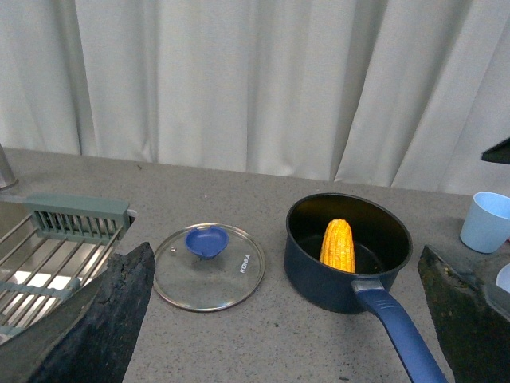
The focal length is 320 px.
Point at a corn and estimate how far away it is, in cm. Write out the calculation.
Position in the image: (337, 251)
Edges: (322, 246), (353, 246)
Apparent size = 353 - 322 = 31 px
Physical size ~ 4.2 cm
Distance from the camera = focal length * physical size / apparent size = 320 * 4.2 / 31 = 43.4 cm
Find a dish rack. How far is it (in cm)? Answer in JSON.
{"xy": [56, 250], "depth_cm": 57.9}
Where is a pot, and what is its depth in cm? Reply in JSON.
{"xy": [383, 246], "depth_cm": 48.7}
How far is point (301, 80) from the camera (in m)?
0.604
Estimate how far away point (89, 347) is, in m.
0.067
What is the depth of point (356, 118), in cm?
61.2
